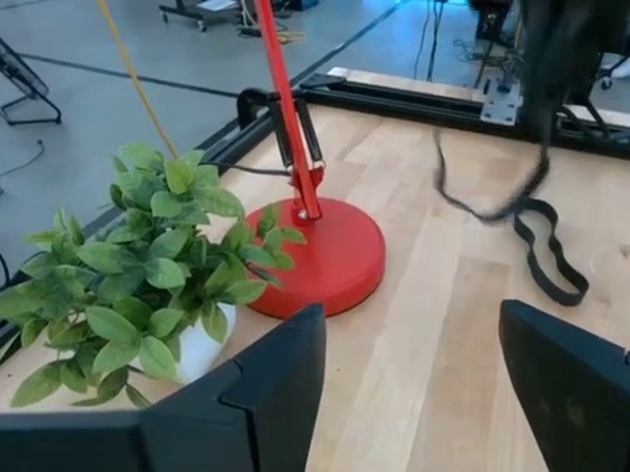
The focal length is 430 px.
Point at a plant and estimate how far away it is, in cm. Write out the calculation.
Position in the image: (121, 289)
Edges: (13, 396), (226, 192)
Span in pixels = √((226 − 13)² + (396 − 192)²) = 295 px
Actual span ≈ 14.4 cm
Depth = focal length × actual span / span in pixels = 430 × 14.4 / 295 = 21.0 cm
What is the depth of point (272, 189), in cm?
49.7
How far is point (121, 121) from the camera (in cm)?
247.5
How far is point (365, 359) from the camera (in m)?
0.33
